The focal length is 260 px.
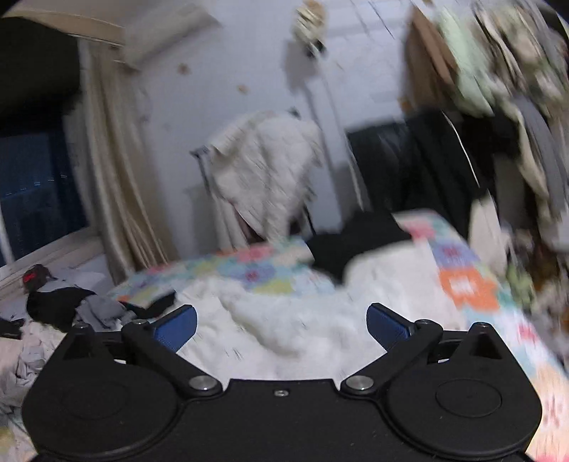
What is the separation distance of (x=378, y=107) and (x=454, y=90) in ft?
1.75

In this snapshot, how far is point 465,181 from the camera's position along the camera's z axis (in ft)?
3.05

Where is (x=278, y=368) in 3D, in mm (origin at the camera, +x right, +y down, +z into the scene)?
(-3, 190, 390)

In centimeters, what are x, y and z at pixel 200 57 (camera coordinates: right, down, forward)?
(-53.9, -128.7, 140.6)

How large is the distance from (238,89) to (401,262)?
4.890ft

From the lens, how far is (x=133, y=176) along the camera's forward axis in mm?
1467

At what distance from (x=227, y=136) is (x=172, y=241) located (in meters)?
0.97

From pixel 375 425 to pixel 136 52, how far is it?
2311 millimetres

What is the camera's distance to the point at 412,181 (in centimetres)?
108.8

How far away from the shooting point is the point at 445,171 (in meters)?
0.98

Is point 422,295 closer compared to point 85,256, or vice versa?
point 422,295

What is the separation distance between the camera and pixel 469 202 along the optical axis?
928 millimetres

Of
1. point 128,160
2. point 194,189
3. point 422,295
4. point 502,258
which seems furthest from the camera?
point 194,189

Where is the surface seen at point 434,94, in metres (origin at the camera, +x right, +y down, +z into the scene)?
(0.671, -0.668, 0.875)

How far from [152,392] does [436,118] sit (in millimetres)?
1344

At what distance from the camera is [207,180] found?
1455 millimetres

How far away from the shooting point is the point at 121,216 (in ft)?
4.40

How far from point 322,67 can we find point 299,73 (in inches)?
5.65

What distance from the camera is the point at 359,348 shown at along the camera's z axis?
36.2 cm

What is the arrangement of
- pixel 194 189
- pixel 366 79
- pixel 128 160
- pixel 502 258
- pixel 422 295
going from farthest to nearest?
pixel 194 189 > pixel 128 160 > pixel 366 79 > pixel 502 258 > pixel 422 295

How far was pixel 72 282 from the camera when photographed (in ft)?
2.97

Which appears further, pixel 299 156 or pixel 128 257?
pixel 128 257

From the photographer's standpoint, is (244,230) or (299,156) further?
(244,230)
